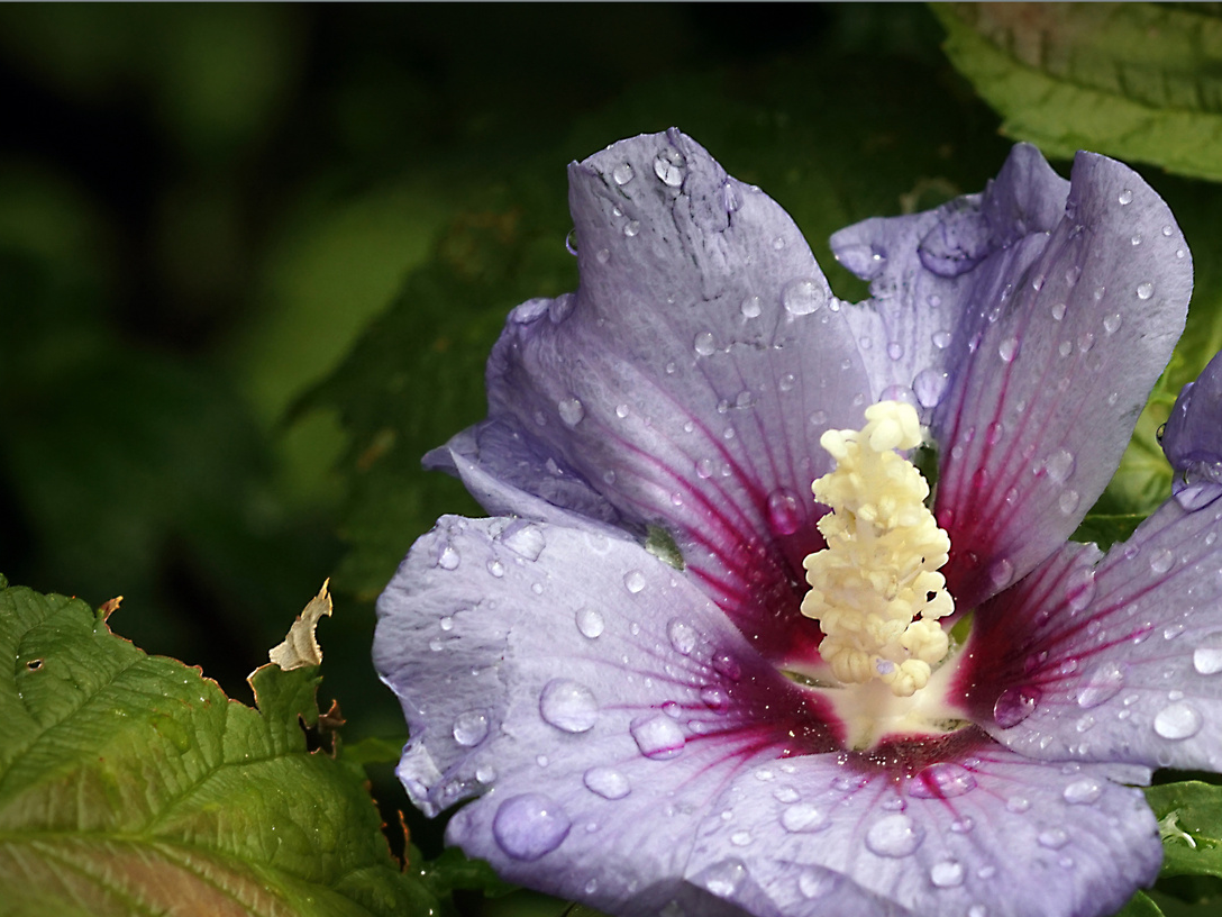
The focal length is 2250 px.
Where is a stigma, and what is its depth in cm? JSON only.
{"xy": [879, 557], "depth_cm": 17.5}
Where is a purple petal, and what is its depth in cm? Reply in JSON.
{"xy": [677, 379], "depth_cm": 17.5}
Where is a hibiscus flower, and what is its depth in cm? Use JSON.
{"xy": [908, 611], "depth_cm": 17.8}
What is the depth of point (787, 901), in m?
0.15
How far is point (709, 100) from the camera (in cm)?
22.7
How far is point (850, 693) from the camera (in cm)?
18.4
